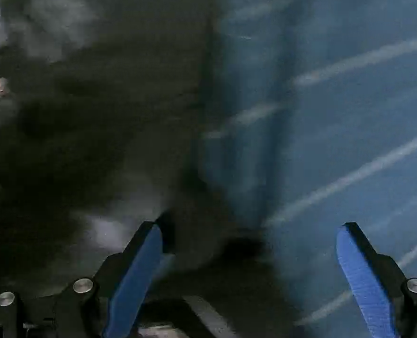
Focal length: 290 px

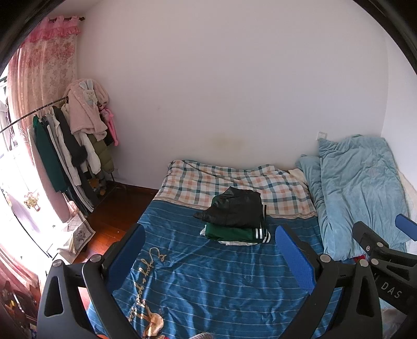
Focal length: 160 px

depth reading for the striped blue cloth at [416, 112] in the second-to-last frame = 168 mm
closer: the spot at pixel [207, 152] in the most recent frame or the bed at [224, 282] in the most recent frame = the bed at [224, 282] in the most recent frame
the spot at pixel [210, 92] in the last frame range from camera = 986 mm
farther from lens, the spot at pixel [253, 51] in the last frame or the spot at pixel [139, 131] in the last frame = the spot at pixel [139, 131] in the last frame
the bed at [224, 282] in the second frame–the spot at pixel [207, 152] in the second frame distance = 946 mm
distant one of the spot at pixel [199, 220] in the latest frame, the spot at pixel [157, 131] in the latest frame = the spot at pixel [157, 131] in the latest frame
